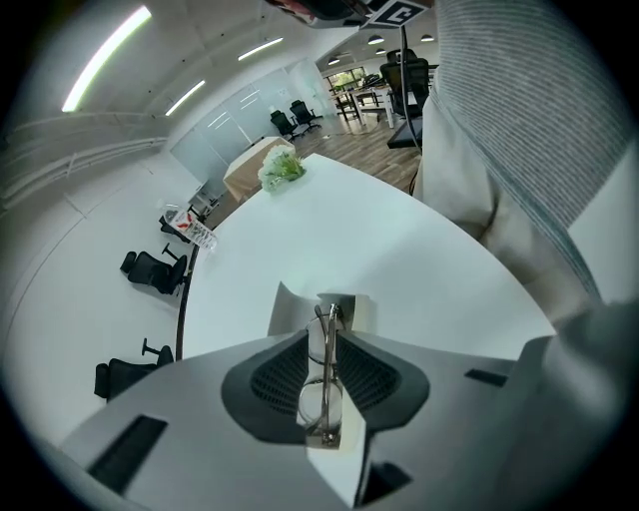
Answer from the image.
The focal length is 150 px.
(1) Is the surface at x=256, y=234 nearer to the camera than the surface at x=415, y=204, or the other way round?
Solution: surface at x=415, y=204
(2) How far into the scene is the surface at x=344, y=255, counting from the camera? [inches] Roughly is fine.
Solution: 9
(3) Need to know the nearer one: the surface at x=323, y=261 or the surface at x=423, y=335.
Solution: surface at x=423, y=335
(4) i need the depth for the surface at x=339, y=138
[inches] Roughly is fine.
Solution: 95
